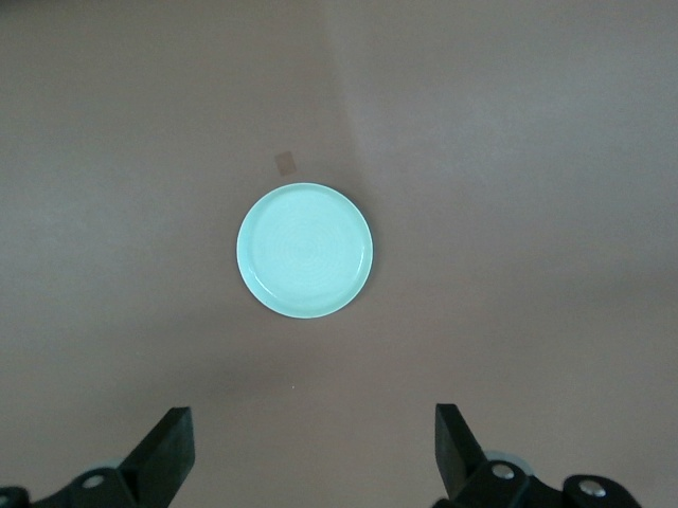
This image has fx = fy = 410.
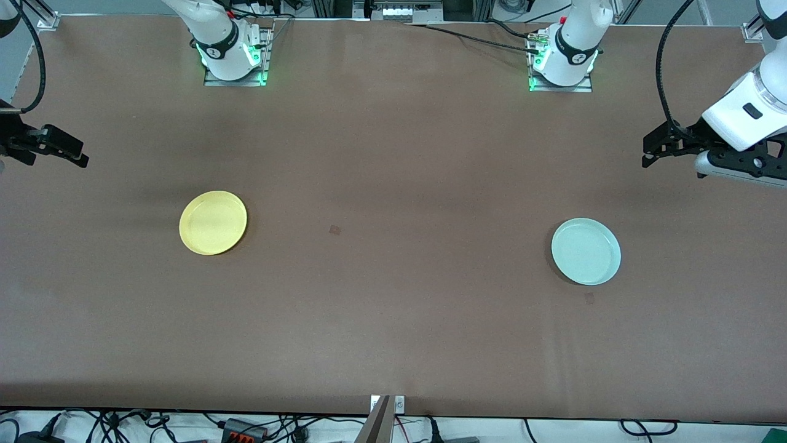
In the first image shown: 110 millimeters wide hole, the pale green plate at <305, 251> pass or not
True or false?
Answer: false
